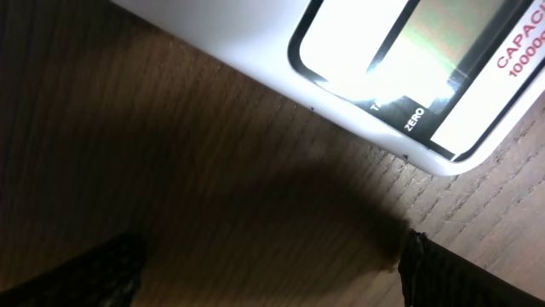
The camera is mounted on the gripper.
Question: lateral offset of the scale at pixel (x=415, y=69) from the end effector's fingertips.
Answer: 33 mm right

Question: how far up or down should you move the gripper, in its own frame, to line up on the scale?
Answer: 62 mm up

